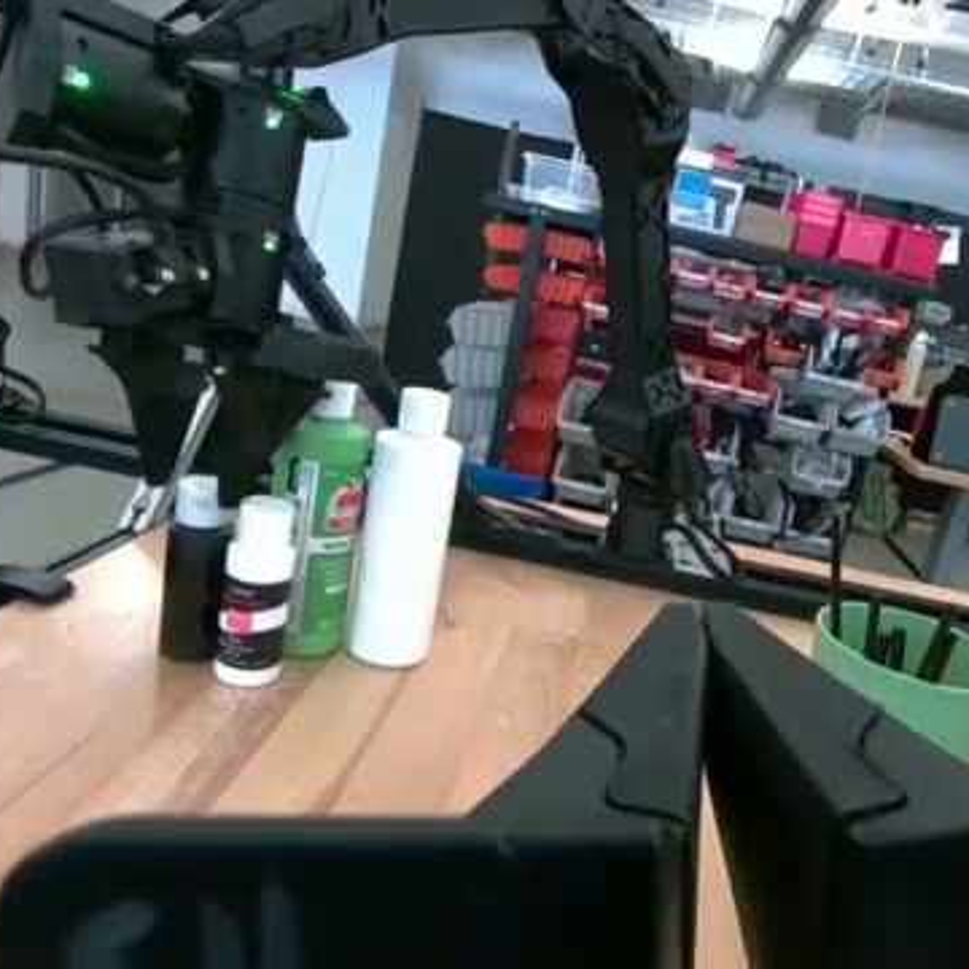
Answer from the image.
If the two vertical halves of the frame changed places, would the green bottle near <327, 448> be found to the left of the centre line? No
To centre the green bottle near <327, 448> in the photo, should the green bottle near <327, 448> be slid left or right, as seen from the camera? Right
